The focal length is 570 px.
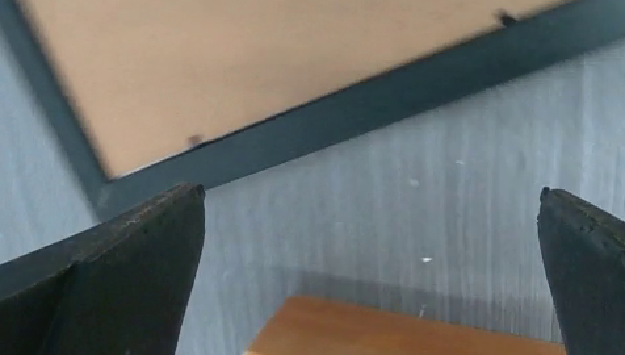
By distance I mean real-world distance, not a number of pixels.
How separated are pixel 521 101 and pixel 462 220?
5.8 centimetres

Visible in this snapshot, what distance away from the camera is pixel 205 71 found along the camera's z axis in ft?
0.873

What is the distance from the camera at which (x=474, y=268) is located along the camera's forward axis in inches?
9.73

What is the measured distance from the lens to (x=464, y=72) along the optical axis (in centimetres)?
21.9

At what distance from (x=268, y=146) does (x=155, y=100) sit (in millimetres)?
62

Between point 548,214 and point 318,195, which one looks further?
point 318,195

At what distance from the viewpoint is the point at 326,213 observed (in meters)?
0.267

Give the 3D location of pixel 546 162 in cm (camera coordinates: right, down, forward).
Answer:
(9.4, -0.6, 21.8)

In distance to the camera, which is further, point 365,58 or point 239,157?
point 239,157

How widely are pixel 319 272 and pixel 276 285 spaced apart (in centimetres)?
2.6

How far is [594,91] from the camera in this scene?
202 mm

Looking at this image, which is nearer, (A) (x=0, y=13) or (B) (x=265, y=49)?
(B) (x=265, y=49)

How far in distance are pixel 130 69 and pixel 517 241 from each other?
0.647 ft

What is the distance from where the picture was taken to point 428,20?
217mm

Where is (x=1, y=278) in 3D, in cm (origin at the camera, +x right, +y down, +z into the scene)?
(-4.6, 1.5, 9.3)

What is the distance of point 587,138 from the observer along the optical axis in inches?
8.21

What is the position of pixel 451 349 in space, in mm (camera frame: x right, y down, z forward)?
(60, 73, 243)

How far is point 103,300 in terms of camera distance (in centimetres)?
10.1

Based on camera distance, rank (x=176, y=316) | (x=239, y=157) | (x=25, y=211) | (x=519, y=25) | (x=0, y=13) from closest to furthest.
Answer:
(x=176, y=316), (x=519, y=25), (x=239, y=157), (x=0, y=13), (x=25, y=211)

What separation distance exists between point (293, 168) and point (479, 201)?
8.6 centimetres

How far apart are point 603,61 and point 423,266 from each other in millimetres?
117

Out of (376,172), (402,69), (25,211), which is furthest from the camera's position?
(25,211)

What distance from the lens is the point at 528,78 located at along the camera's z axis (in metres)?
0.210
